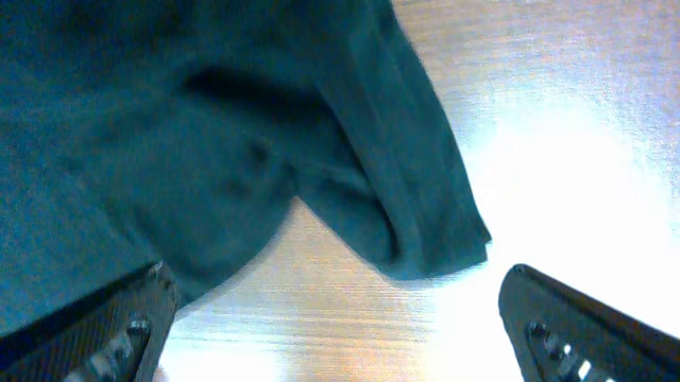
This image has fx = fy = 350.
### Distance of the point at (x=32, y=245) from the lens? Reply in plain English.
The point at (x=32, y=245) has a depth from the camera of 23.2 centimetres.

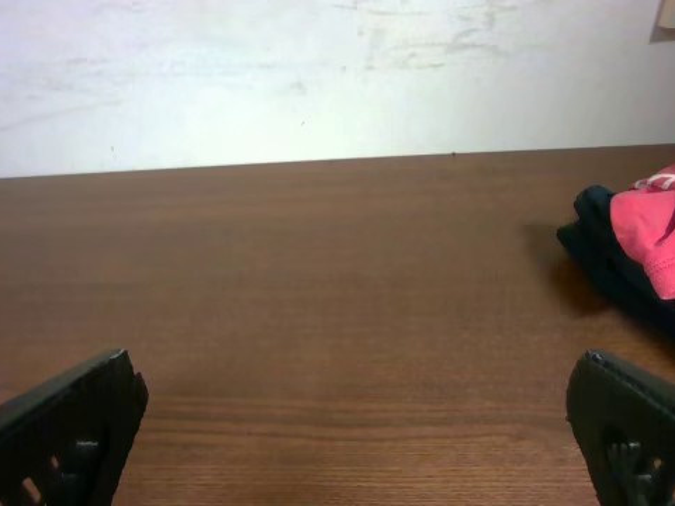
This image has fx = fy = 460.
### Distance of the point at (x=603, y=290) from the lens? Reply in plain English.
The point at (x=603, y=290) has a depth from the camera of 34.8 centimetres.

